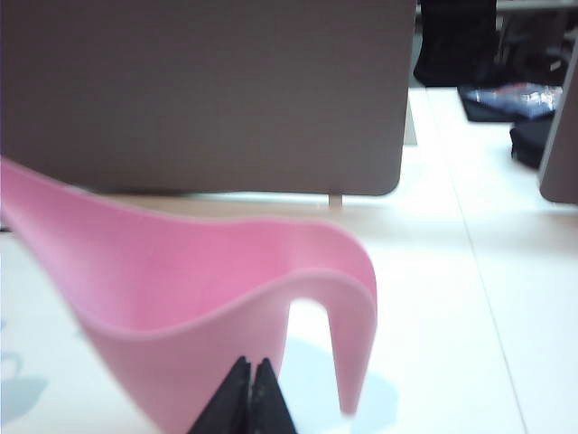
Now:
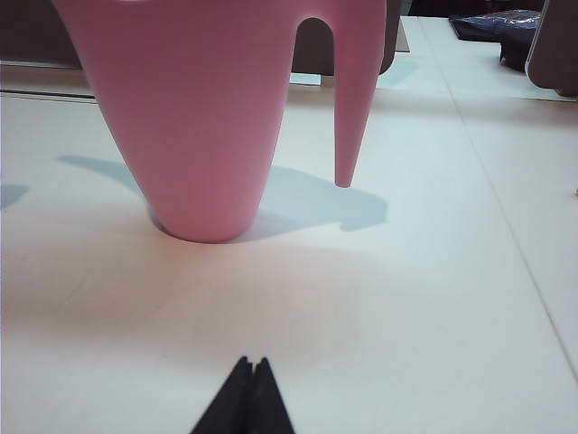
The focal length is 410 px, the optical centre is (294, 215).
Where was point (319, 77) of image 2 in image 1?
[326, 197]
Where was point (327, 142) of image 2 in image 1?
hidden
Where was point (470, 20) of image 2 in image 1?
[479, 96]
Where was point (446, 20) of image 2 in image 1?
[455, 92]
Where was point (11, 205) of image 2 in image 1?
[31, 409]
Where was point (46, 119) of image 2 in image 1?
hidden
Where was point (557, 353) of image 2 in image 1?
out of view
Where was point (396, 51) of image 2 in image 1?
[404, 149]
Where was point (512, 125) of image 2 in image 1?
[526, 257]
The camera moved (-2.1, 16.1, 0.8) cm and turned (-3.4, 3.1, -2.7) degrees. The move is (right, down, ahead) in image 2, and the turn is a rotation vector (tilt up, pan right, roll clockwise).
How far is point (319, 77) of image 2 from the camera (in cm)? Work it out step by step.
Match in image 1: (326, 197)
Lens distortion: small
With the camera's turn undone = (326, 197) rotated by (3.4, -3.1, 2.7) degrees = (305, 174)
Shift in y = 174 - 77 = 97 px
Pixels from centre = 174 - 215 = -41 px
Depth = (focal length * move down - pixels from centre * move ahead) / shift = (410 * 16.1 - (-41) * 0.8) / 97 = (6601 - (-32.8)) / 97 = 6633.8 / 97 = 68.4 cm
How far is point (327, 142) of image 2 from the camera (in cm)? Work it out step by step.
Match in image 1: hidden, so can't triangulate
Depth by eye: about 51.4 cm
